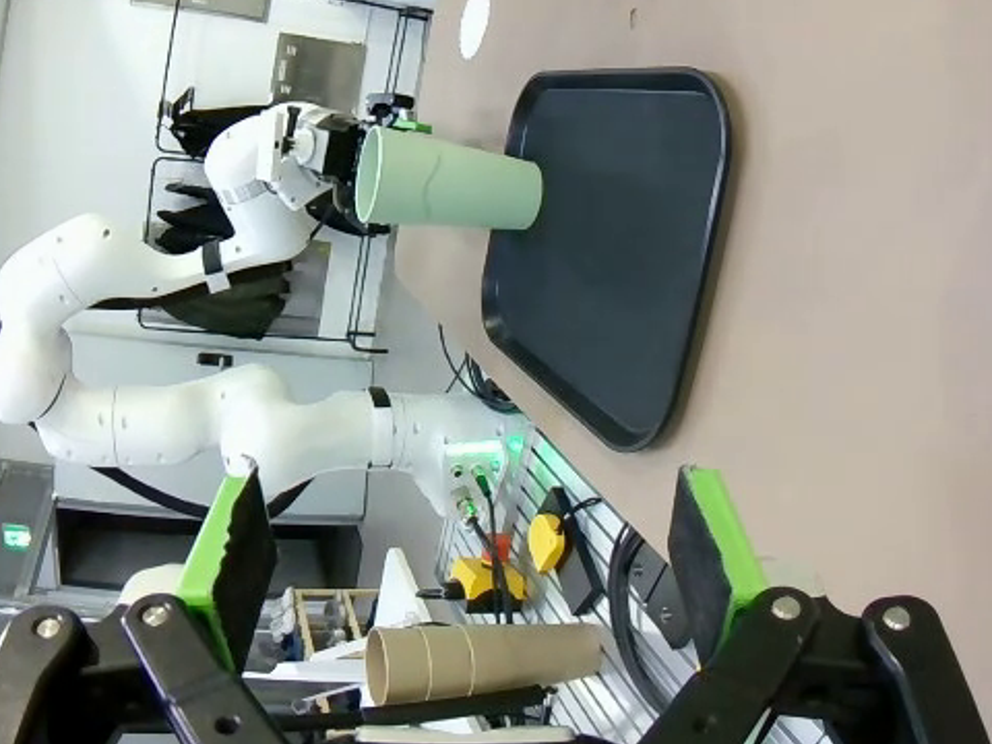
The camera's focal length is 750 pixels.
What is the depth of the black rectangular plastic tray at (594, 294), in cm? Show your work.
True size ≈ 26.5 cm
Edge pixels: (573, 412), (633, 70)
Apparent size = √((633 − 573)² + (412 − 70)²) = 347 px
Distance = focal length × true size / apparent size = 750 × 26.5 / 347 = 57.3 cm
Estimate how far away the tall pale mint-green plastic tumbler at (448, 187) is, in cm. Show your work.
True size ≈ 7.1 cm
Edge pixels: (447, 224), (450, 144)
Apparent size = √((450 − 447)² + (224 − 144)²) = 80 px
Distance = focal length × true size / apparent size = 750 × 7.1 / 80 = 66.6 cm
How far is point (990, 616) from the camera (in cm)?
23.1
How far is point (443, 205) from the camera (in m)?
0.648
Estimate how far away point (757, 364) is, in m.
0.400
